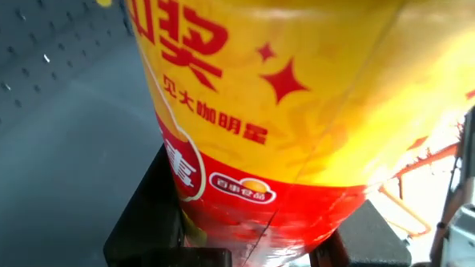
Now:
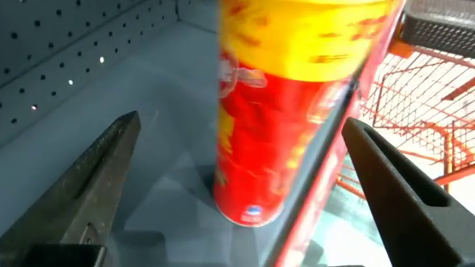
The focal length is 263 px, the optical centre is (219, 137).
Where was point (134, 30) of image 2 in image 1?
[73, 50]
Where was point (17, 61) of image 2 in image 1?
out of view
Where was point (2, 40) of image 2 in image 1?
out of view
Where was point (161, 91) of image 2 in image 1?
[109, 122]
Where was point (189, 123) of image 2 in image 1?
[143, 162]
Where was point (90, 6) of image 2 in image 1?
[11, 28]
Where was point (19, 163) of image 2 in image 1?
out of view
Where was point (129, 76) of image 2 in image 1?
[70, 106]
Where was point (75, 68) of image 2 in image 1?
out of view
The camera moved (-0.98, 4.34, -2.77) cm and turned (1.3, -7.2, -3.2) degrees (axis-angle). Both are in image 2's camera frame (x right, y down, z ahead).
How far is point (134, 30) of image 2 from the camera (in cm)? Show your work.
Same point in image 1: (73, 50)
Lens distortion: small
Corrected for the turn = (73, 50) rotated by (-1.3, 7.2, 3.2) degrees = (119, 55)
Shift in y = 55 − 30 = 25 px
Pixels from centre = 55 − 137 = -82 px
Depth = (focal length × move down − pixels from centre × move ahead) / shift = (263 × 4.34 − (-82) × (-2.77)) / 25 = (1141.42 − 227.14) / 25 = 914.28 / 25 = 36.6 cm
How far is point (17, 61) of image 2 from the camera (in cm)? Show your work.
Same point in image 1: out of view, so can't triangulate
Depth ≈ 25.5 cm
